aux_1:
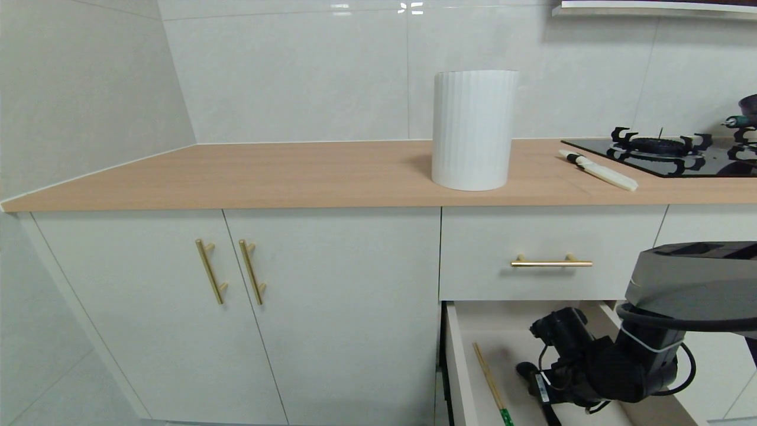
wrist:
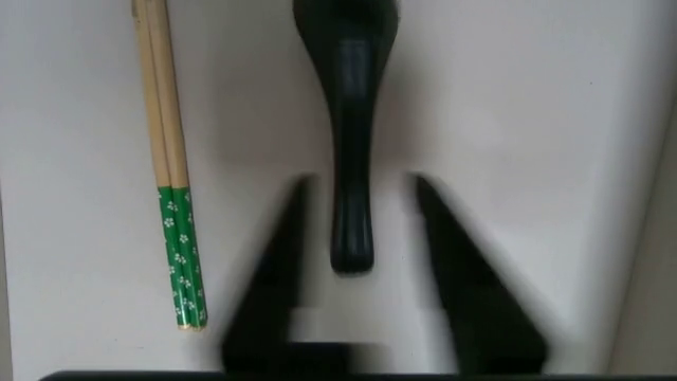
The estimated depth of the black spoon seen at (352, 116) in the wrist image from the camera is 13.1 cm.
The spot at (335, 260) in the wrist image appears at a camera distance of 16.7 cm.
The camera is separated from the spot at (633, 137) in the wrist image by 17.2 cm.
